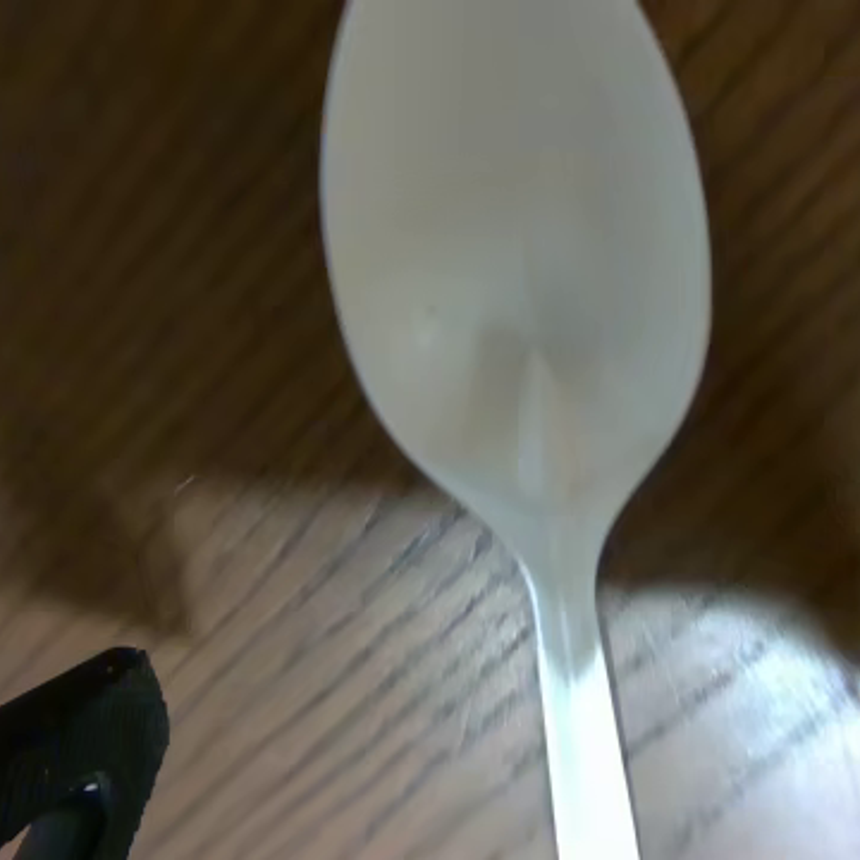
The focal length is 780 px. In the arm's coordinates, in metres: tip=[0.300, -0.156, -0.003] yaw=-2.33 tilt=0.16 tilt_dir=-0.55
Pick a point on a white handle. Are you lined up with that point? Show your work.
White handle: at (591, 789)
Where the gripper would land: (512, 676)
Gap right in the picture ≈ 0.011 m
Gap up in the picture ≈ -0.017 m
Picture right, in the arm's axes = (cos(yaw), sin(yaw)) = (cos(-2.33), sin(-2.33)) = (-0.688, -0.725)
Picture up, in the arm's axes = (-sin(yaw), cos(yaw)) = (0.725, -0.688)
Move = gap right · picture right + gap up · picture up = 0.011 · (-0.688, -0.725) + (-0.017) · (0.725, -0.688) = (-0.020, 0.004) m
New position = tip + move = (0.300, -0.156) + (-0.020, 0.004) = (0.280, -0.152) m
Distance to move = √((-0.020)² + 0.004²) = 0.02040 m
Lined up (within 0.02 m)? 0.02040 ≥ 0.02, so no
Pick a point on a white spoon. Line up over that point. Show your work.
White spoon: at (514, 230)
Where the gripper would land: (512, 676)
Gap right in the picture ≈ 0.000 m
Gap up in the picture ≈ 0.058 m
Picture right, in the arm's axes = (cos(yaw), sin(yaw)) = (cos(-2.33), sin(-2.33)) = (-0.688, -0.725)
Picture up, in the arm's axes = (-sin(yaw), cos(yaw)) = (0.725, -0.688)
Move = gap right · picture right + gap up · picture up = 0.000 · (-0.688, -0.725) + 0.058 · (0.725, -0.688) = (0.042, -0.040) m
New position = tip + move = (0.300, -0.156) + (0.042, -0.040) = (0.342, -0.196) m
Distance to move = √(0.042² + (-0.040)²) = 0.058 m
Lined up before moving (within 0.02 m)? 0.058 ≥ 0.02, so no
